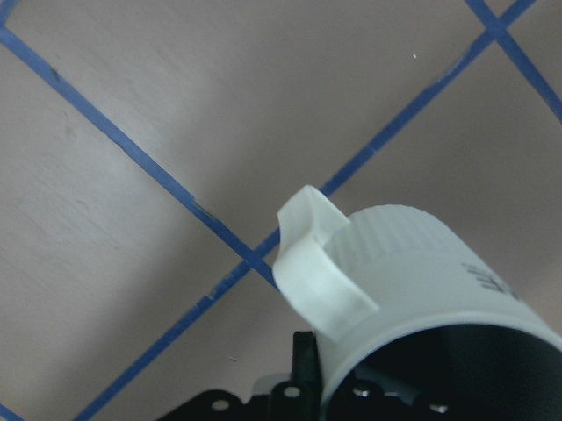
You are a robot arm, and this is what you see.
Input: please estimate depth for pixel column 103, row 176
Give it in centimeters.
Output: About 29.0 centimeters.
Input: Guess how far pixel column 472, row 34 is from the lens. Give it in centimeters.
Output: About 27.8 centimeters.
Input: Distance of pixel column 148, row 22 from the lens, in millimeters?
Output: About 267 millimeters.
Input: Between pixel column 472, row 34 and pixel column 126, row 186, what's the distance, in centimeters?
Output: About 26.5 centimeters.
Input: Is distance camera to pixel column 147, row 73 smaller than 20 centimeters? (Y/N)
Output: N.
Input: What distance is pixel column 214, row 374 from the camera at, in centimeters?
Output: About 33.3 centimeters.
